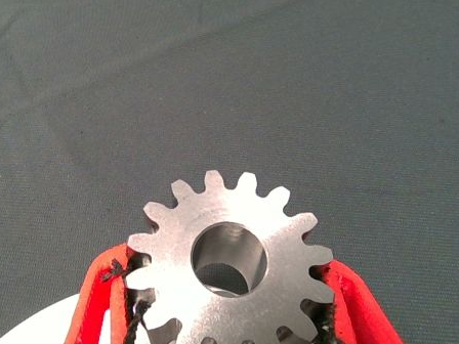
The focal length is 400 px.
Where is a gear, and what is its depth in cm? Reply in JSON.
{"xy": [238, 229], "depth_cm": 8.6}
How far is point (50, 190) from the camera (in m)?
0.157
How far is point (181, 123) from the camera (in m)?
0.174
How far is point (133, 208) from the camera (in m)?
0.154
